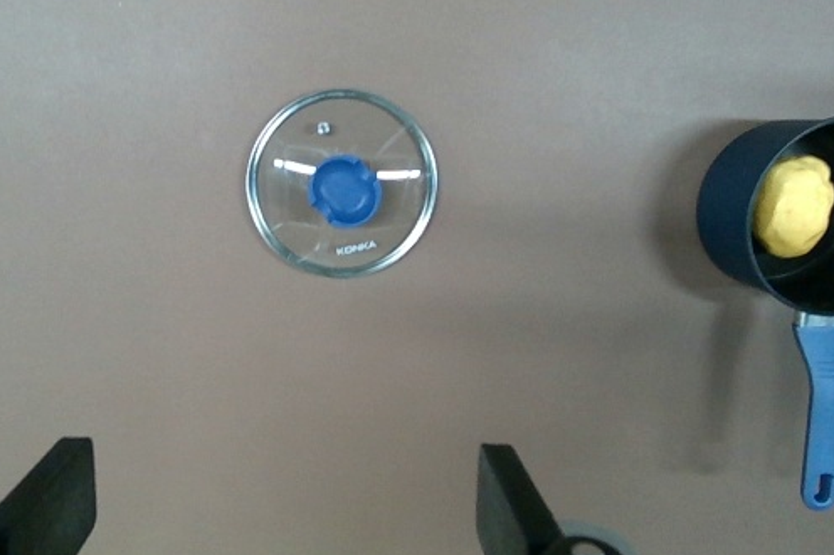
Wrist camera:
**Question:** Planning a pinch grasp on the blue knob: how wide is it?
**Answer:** It's about 6.2 cm across.

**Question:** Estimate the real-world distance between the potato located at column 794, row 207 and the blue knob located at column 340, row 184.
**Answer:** I get 39.1 cm.

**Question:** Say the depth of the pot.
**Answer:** Depth: 56.1 cm.

